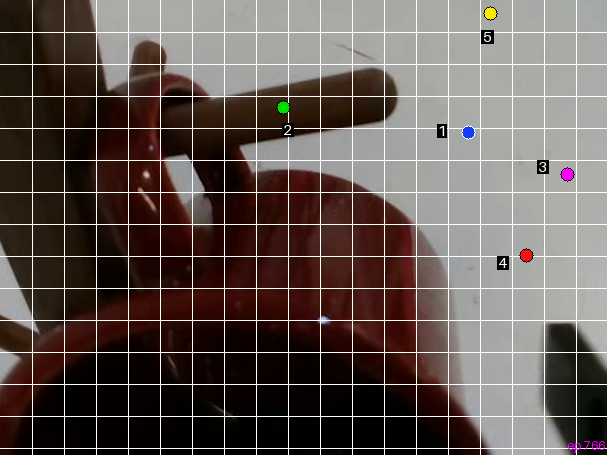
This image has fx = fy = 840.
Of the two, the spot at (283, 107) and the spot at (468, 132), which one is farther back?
spot at (468, 132)

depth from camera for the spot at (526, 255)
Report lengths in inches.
19.0

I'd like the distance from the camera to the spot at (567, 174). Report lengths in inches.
20.3

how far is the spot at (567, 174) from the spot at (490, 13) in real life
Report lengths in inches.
5.6

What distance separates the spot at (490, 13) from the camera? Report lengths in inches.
23.1

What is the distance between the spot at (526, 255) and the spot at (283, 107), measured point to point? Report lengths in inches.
14.3

